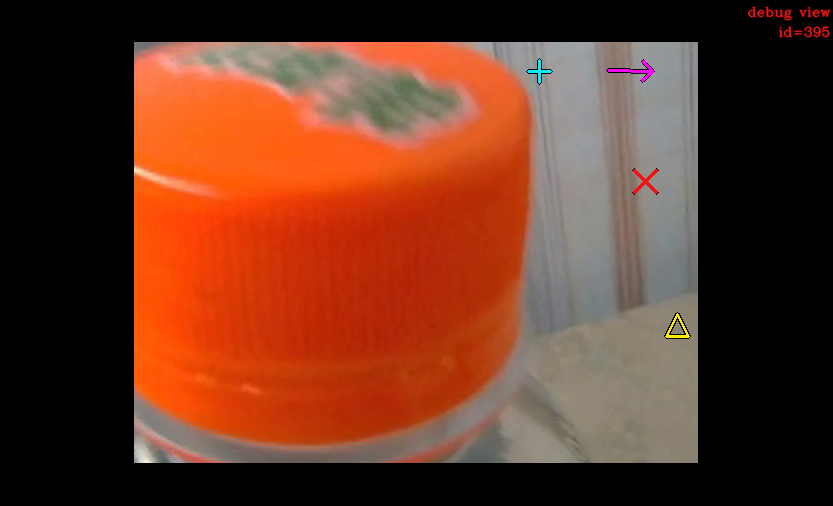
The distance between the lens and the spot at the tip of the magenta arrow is 82.0 cm.
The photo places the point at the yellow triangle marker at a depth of 82.8 cm.
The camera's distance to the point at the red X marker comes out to 87.5 cm.
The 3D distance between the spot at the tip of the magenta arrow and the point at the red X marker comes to 12.2 cm.
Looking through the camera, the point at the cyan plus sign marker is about 79.1 cm away.
